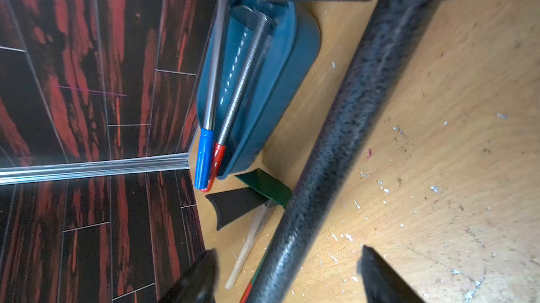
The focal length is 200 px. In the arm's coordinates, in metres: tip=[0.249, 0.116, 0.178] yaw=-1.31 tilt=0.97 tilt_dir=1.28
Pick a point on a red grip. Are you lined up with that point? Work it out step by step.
Red grip: at (219, 148)
Where the gripper would land if lowered straight down: (416, 198)
Error right in the picture: about -0.316 m
Error up in the picture: about 0.040 m
Picture right, in the arm's axes = (cos(yaw), sin(yaw)) = (cos(-1.31), sin(-1.31)) = (0.258, -0.966)
Picture up, in the arm's axes = (-sin(yaw), cos(yaw)) = (0.966, 0.258)
Move = error right * picture right + error up * picture up = -0.316 * (0.258, -0.966) + 0.040 * (0.966, 0.258) = (-0.043, 0.316) m
Target = tip + move = (0.249, 0.116) + (-0.043, 0.316) = (0.206, 0.432) m
Length of the move = sqrt((-0.043)^2 + 0.316^2) = 0.319 m
Lined up (within 0.02 m)? 0.319 >= 0.02, so no
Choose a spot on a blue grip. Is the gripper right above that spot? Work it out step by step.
Blue grip: at (207, 135)
Where the gripper would land if lowered straight down: (416, 198)
Error right in the picture: about -0.311 m
Error up in the picture: about 0.064 m
Picture right, in the arm's axes = (cos(yaw), sin(yaw)) = (cos(-1.31), sin(-1.31)) = (0.258, -0.966)
Picture up, in the arm's axes = (-sin(yaw), cos(yaw)) = (0.966, 0.258)
Move = error right * picture right + error up * picture up = -0.311 * (0.258, -0.966) + 0.064 * (0.966, 0.258) = (-0.018, 0.317) m
Target = tip + move = (0.249, 0.116) + (-0.018, 0.317) = (0.231, 0.433) m
Length of the move = sqrt((-0.018)^2 + 0.317^2) = 0.318 m
Lined up (within 0.02 m)? 0.318 >= 0.02, so no
